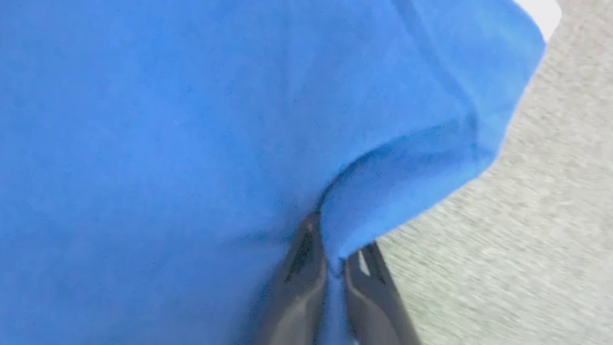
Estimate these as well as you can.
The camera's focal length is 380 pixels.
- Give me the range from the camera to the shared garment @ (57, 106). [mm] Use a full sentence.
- The distance between the lens and the shared garment @ (57, 106) is 107 mm.
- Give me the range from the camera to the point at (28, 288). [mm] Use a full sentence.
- The point at (28, 288) has a depth from the camera of 109 mm.
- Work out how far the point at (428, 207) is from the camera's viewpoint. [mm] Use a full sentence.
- Seen from the camera, the point at (428, 207) lies at a depth of 105 mm.
